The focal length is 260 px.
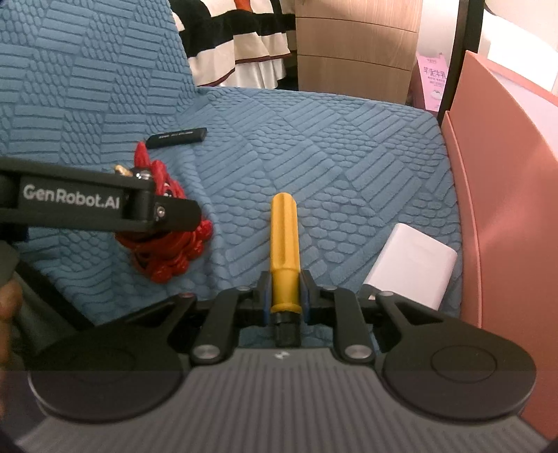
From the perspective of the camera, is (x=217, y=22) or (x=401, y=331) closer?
(x=401, y=331)

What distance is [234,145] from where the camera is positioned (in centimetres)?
27.6

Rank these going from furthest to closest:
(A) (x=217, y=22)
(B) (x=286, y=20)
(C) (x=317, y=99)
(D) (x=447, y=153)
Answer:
(B) (x=286, y=20) → (A) (x=217, y=22) → (C) (x=317, y=99) → (D) (x=447, y=153)

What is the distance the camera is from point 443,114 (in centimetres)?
27.8

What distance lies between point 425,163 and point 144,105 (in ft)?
1.142

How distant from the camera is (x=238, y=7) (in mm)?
473

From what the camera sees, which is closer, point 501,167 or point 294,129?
point 501,167

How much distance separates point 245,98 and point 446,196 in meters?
0.289

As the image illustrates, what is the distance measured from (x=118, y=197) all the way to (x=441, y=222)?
0.731ft

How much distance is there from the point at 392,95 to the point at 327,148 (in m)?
0.721

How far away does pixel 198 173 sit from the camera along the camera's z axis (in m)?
0.255

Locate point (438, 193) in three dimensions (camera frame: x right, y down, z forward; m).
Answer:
(0.143, -0.022, 0.208)

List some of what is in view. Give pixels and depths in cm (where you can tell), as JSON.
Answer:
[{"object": "pink panel", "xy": [505, 174]}, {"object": "yellow tool handle", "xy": [284, 237], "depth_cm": 15.3}, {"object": "white box", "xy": [411, 265], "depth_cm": 14.5}, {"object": "wooden cabinet", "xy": [355, 45], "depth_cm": 67.7}]

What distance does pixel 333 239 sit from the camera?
0.640 ft

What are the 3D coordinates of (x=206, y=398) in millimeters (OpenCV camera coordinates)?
(-16, 36, 41)

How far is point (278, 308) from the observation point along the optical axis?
4.77 inches

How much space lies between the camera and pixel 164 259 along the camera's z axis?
0.171 meters

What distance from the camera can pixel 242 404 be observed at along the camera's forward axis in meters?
0.040
